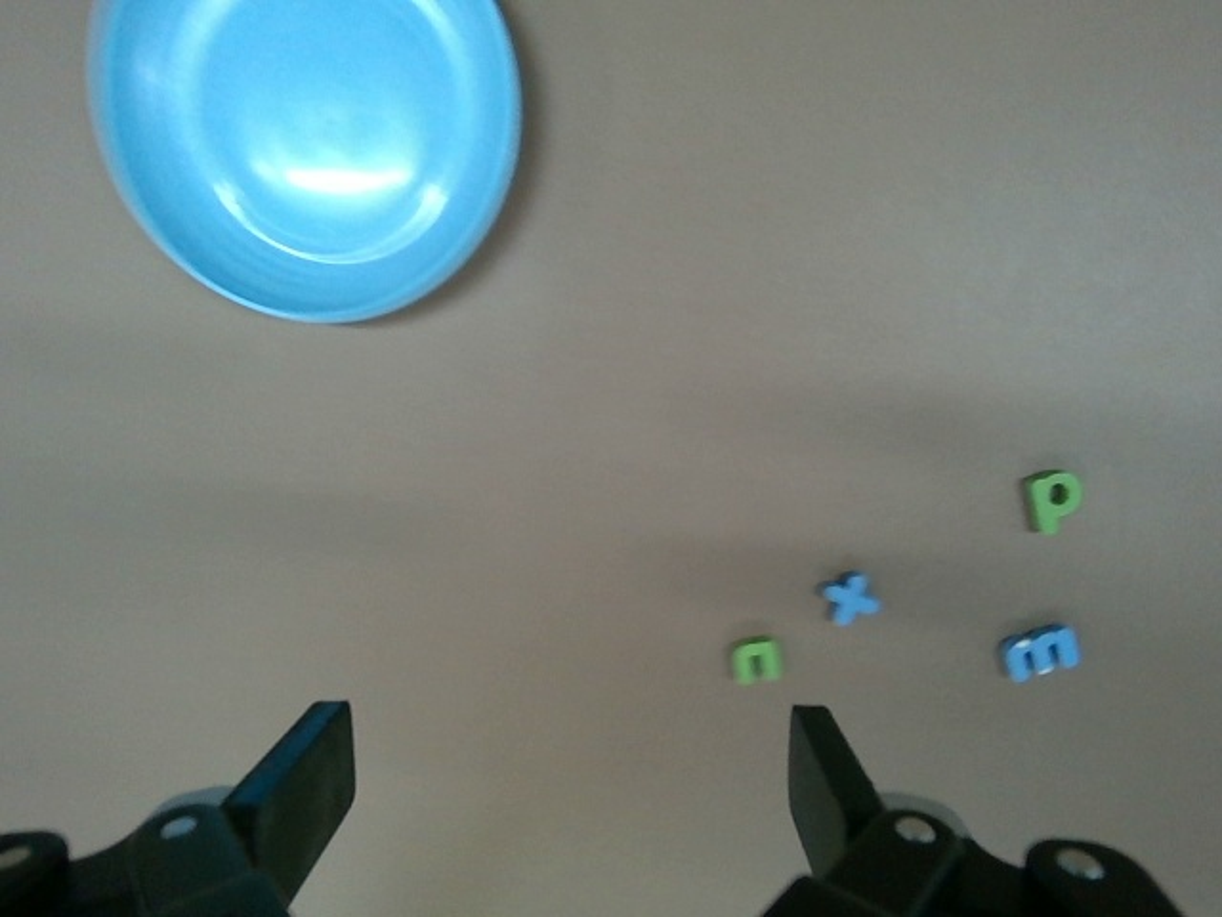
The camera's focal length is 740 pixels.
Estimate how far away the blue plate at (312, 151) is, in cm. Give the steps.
Physical size ≈ 19.4 cm
Edges: (107, 161), (514, 161)
Size in the image = 514 - 107 = 407 px
Distance from the camera = focal length * physical size / size in the image = 740 * 19.4 / 407 = 35.3 cm
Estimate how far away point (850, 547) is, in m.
0.404
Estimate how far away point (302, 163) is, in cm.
36.5
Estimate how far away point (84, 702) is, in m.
0.436
